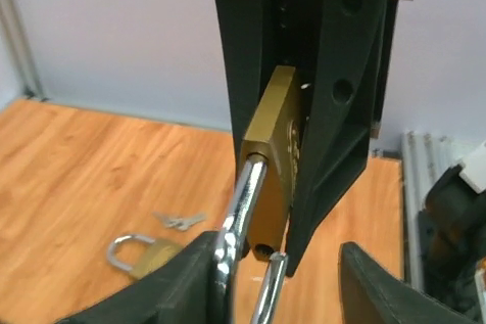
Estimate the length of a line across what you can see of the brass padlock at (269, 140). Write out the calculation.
Actual size: about 8.0 cm
Edges: (256, 257), (279, 66)
Apparent size = sqrt((279 - 256)^2 + (257 - 66)^2) = 192 px
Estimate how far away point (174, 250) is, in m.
0.555
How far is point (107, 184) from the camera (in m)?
0.657
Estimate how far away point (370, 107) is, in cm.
20.4
